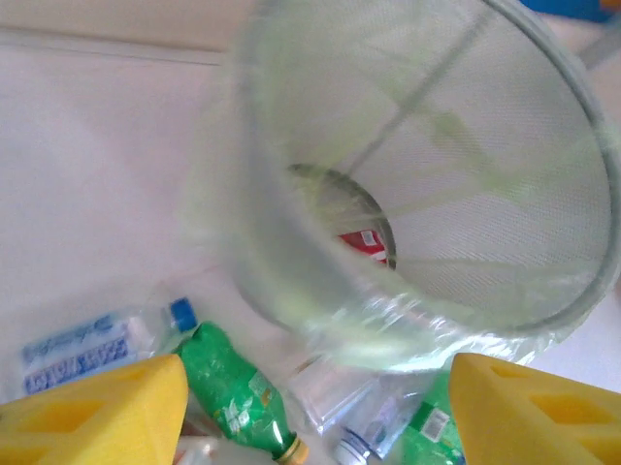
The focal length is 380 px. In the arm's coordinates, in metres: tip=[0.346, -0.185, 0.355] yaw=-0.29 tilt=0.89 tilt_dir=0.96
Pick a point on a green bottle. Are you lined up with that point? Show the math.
Green bottle: pixel (231, 389)
Where the gripper would land, going straight down: (206, 382)
Error right in the image: about 0.022 m
Error up in the image: about -0.007 m
Image right, in the arm's axes = (cos(yaw), sin(yaw)) = (cos(-0.29), sin(-0.29)) = (0.958, -0.286)
Image up, in the arm's axes = (-sin(yaw), cos(yaw)) = (0.286, 0.958)
Move = error right * image right + error up * image up = 0.022 * (0.958, -0.286) + (-0.007) * (0.286, 0.958) = (0.019, -0.013) m
New position = tip + move = (0.346, -0.185) + (0.019, -0.013) = (0.365, -0.198) m
Distance to move = sqrt(0.019^2 + (-0.013)^2) = 0.023 m
Lined up (within 0.02 m)? 0.023 >= 0.02, so no
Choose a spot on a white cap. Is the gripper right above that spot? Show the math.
White cap: pixel (343, 446)
Where the gripper would land, going straight down: (206, 382)
Error right in the image: about 0.141 m
Error up in the image: about -0.061 m
Image right, in the arm's axes = (cos(yaw), sin(yaw)) = (cos(-0.29), sin(-0.29)) = (0.958, -0.286)
Image up, in the arm's axes = (-sin(yaw), cos(yaw)) = (0.286, 0.958)
Move = error right * image right + error up * image up = 0.141 * (0.958, -0.286) + (-0.061) * (0.286, 0.958) = (0.118, -0.099) m
New position = tip + move = (0.346, -0.185) + (0.118, -0.099) = (0.464, -0.284) m
Distance to move = sqrt(0.118^2 + (-0.099)^2) = 0.154 m
Lined up (within 0.02 m)? 0.154 >= 0.02, so no
